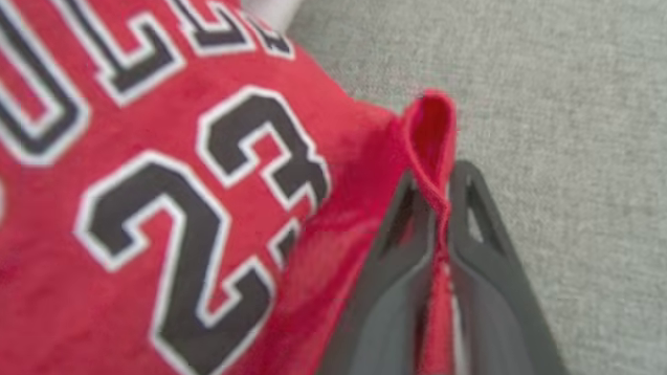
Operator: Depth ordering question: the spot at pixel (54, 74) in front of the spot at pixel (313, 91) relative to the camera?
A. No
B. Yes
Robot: B
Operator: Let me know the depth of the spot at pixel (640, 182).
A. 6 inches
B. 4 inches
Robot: B
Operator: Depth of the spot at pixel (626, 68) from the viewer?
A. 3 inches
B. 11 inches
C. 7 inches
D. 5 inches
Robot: D
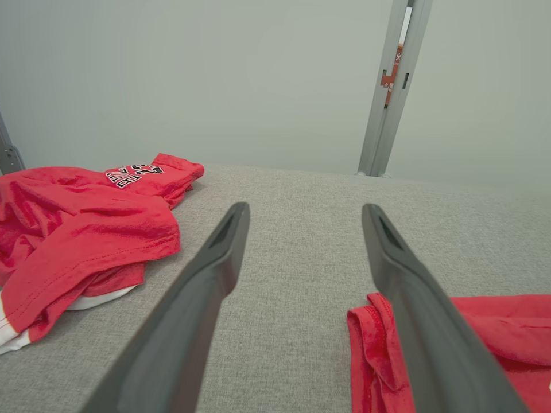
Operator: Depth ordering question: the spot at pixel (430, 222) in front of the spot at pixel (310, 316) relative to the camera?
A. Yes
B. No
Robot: B
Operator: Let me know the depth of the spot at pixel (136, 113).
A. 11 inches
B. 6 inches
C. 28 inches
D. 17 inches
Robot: C
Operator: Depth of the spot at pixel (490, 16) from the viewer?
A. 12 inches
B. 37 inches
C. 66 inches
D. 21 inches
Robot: D
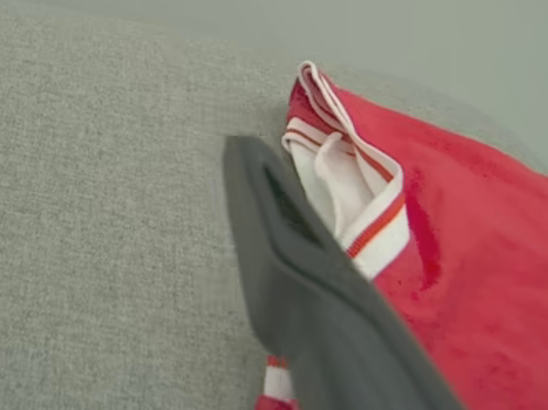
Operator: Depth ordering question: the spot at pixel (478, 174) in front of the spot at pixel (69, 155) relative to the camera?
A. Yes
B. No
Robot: B
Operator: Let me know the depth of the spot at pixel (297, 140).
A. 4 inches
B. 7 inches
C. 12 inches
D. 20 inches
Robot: C
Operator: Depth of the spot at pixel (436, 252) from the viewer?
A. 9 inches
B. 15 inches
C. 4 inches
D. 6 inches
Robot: A
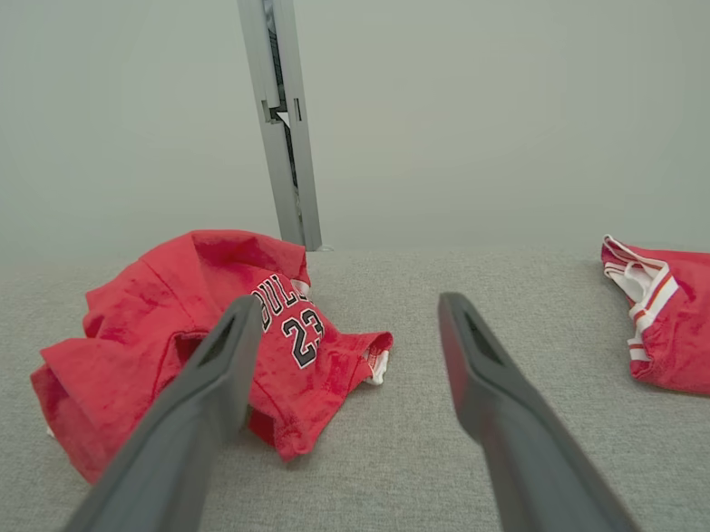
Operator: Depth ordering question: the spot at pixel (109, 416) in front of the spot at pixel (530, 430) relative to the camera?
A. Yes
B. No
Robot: B
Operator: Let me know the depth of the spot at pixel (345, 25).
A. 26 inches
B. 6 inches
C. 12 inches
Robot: A
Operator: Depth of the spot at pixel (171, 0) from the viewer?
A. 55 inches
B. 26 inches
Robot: B
